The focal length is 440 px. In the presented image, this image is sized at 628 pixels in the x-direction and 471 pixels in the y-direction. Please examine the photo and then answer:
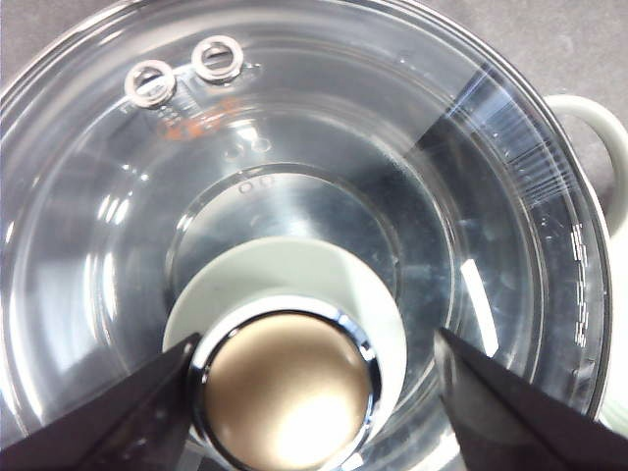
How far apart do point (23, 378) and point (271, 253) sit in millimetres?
123

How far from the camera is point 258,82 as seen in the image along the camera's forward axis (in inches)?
6.26

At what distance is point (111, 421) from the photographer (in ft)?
0.270

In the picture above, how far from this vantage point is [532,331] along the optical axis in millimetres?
185

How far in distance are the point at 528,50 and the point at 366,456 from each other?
274mm

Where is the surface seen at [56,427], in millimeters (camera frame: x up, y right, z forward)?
(-35, -48, 80)

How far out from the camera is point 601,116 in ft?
0.594

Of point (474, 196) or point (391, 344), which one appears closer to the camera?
point (391, 344)

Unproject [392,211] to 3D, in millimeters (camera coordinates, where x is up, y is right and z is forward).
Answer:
(13, 38, 253)

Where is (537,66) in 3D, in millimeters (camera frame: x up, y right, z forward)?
(114, 142, 303)

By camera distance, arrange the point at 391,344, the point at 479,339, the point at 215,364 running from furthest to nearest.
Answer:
the point at 479,339 > the point at 391,344 > the point at 215,364

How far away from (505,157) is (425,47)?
0.054 m

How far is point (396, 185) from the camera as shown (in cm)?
24.9

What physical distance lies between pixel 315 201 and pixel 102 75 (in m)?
0.131

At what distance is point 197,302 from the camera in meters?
0.124

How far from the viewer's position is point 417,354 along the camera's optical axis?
258 millimetres

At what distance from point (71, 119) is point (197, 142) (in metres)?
0.056

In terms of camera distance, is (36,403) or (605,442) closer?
(605,442)

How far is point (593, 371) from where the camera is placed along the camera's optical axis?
0.170 metres

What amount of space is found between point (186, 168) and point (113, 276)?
66 mm

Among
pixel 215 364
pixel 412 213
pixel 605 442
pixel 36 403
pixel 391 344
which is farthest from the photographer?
pixel 412 213

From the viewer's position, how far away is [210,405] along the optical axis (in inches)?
4.04

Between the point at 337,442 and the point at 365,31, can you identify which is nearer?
the point at 337,442
